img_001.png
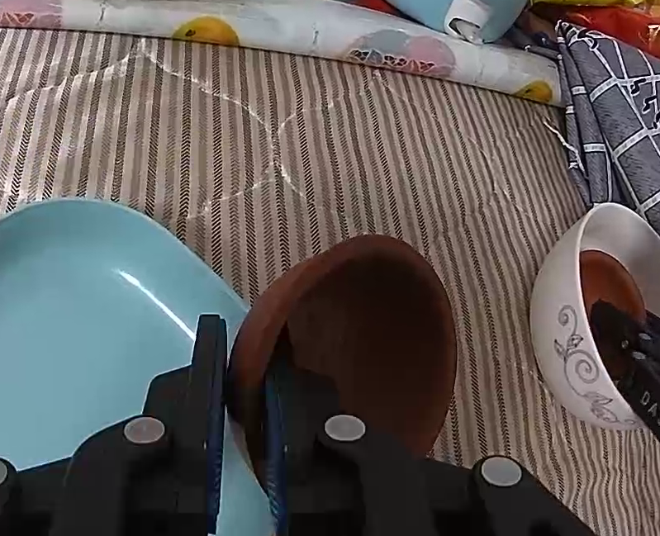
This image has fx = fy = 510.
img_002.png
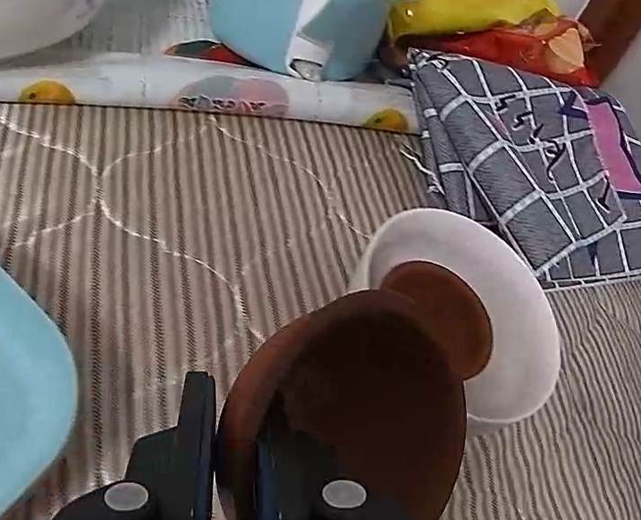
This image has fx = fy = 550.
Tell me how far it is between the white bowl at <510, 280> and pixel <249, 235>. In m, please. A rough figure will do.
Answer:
The straight-line distance between the white bowl at <510, 280> and pixel <249, 235> is 0.16 m.
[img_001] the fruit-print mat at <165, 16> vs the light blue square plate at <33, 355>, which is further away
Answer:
Out of the fruit-print mat at <165, 16> and the light blue square plate at <33, 355>, the one further from the camera is the fruit-print mat.
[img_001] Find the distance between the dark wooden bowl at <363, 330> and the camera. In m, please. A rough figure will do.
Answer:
The range from the camera to the dark wooden bowl at <363, 330> is 0.13 m.
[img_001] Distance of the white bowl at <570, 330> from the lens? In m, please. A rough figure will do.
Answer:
The photo places the white bowl at <570, 330> at a depth of 0.22 m.
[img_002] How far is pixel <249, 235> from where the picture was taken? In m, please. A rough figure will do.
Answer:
Pixel <249, 235> lies at roughly 0.32 m from the camera.
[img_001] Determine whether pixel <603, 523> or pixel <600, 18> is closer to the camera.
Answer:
From the camera's viewpoint, the closer of pixel <603, 523> and pixel <600, 18> is pixel <603, 523>.
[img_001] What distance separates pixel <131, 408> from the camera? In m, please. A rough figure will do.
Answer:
In camera coordinates, pixel <131, 408> has a depth of 0.17 m.
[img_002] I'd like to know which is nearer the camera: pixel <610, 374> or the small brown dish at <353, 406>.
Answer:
Looking at pixel <610, 374> and the small brown dish at <353, 406>, what sits nearer the lens is the small brown dish at <353, 406>.
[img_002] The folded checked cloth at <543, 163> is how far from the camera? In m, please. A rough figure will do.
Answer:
The distance between the lens and the folded checked cloth at <543, 163> is 0.42 m.
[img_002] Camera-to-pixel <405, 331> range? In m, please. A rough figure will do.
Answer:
The distance from the camera to pixel <405, 331> comes out to 0.13 m.
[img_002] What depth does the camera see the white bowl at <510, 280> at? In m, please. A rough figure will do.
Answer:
The camera is separated from the white bowl at <510, 280> by 0.31 m.
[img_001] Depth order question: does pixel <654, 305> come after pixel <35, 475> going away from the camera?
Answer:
yep
